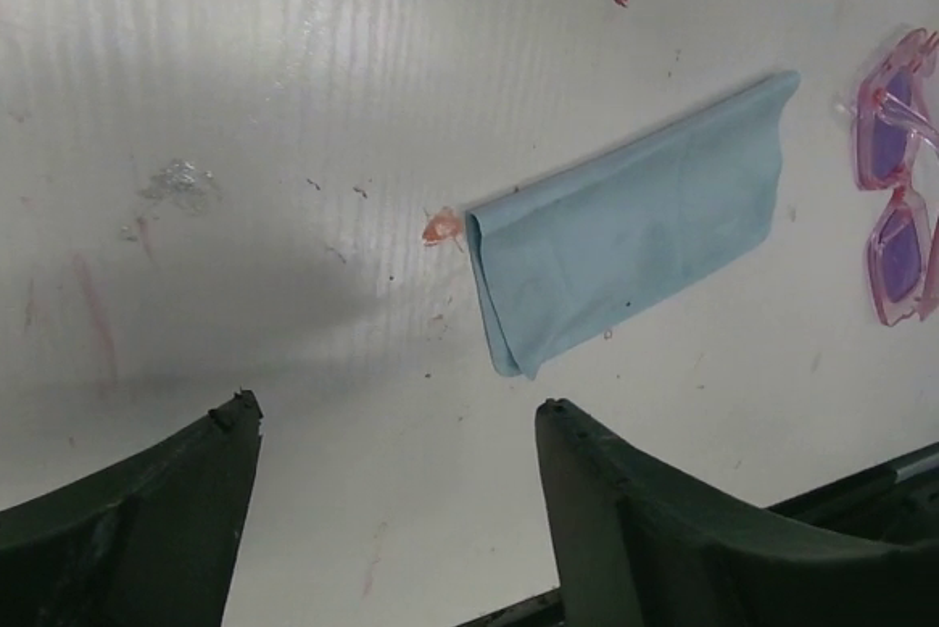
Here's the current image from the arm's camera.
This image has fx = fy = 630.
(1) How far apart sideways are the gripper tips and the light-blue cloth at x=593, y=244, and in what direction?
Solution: Right: 2.5 inches
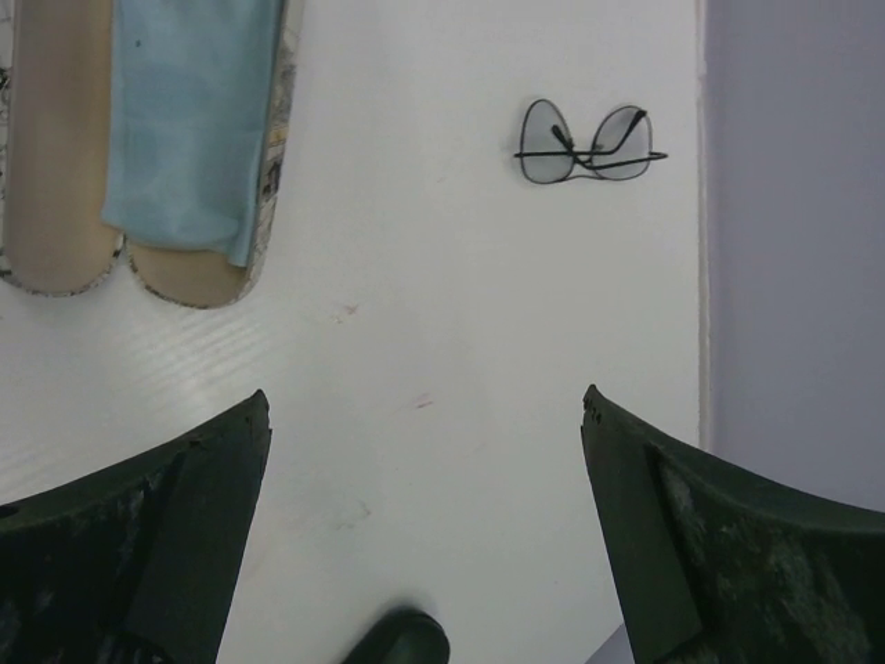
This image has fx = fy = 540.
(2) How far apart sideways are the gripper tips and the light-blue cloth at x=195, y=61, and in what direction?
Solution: Left: 3.6 inches
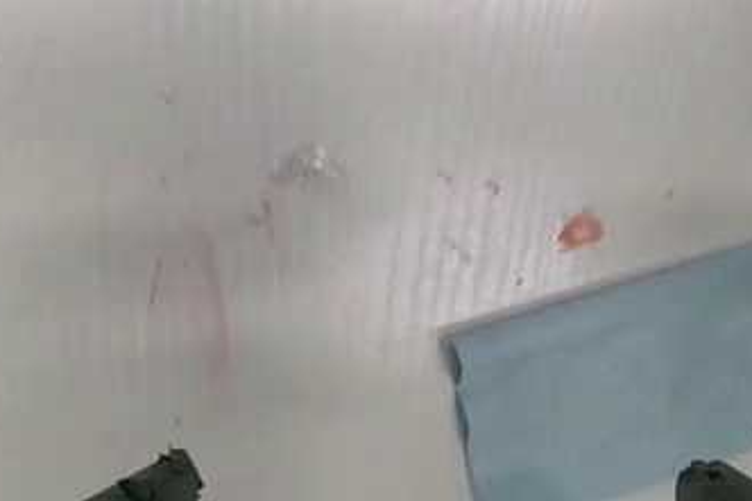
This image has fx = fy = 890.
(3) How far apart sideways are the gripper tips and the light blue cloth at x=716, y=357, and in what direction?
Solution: Right: 3.0 inches
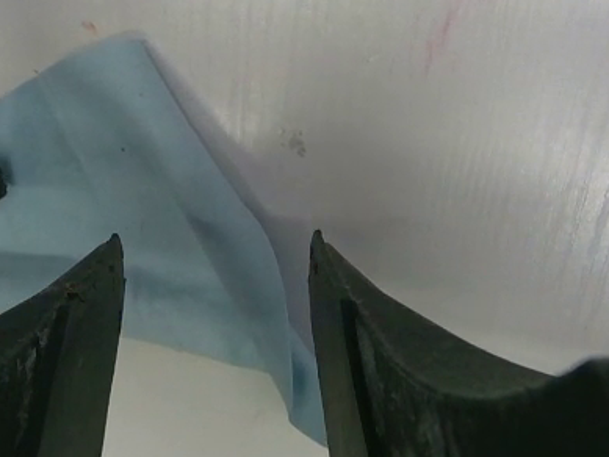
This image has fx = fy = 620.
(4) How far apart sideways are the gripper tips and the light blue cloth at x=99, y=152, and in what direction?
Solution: Left: 1.5 inches
